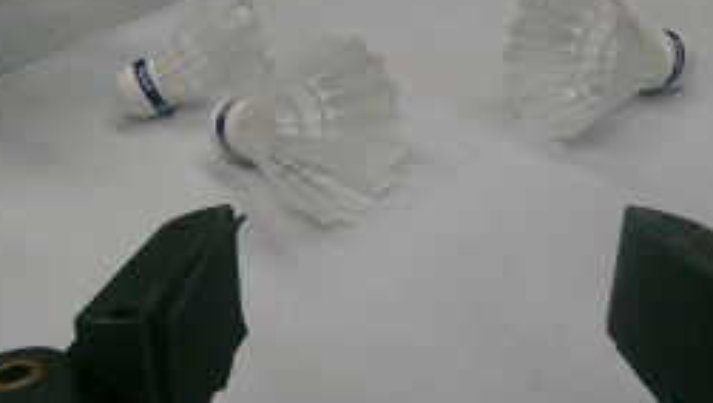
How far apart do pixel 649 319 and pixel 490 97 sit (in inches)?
8.13

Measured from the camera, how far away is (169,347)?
6.7 cm

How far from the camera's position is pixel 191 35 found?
0.911ft

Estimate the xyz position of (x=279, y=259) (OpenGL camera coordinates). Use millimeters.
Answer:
(-26, -20, -211)

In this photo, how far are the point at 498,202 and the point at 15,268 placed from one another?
0.175 meters

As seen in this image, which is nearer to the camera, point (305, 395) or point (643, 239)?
point (643, 239)

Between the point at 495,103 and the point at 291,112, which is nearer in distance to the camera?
the point at 291,112

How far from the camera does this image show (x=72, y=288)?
211 mm

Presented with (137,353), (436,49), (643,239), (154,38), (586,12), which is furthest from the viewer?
(154,38)

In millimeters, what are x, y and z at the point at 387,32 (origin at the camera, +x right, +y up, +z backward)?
(18, 96, -356)

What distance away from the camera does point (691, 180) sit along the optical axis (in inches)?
8.75

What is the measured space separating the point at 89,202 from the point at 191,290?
0.196 meters

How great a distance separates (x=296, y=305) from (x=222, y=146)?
0.088m

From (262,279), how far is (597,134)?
149mm

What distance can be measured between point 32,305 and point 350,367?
112 mm

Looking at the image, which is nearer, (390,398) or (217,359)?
(217,359)

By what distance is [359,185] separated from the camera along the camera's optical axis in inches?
8.88

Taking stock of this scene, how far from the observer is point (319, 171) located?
0.224m

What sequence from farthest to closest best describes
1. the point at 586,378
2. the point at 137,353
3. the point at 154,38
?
the point at 154,38, the point at 586,378, the point at 137,353

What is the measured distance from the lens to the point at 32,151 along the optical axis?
287 millimetres

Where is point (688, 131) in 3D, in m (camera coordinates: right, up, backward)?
(0.135, 0.028, -0.247)

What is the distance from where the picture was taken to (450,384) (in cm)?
16.3

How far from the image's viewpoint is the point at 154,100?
0.289 meters
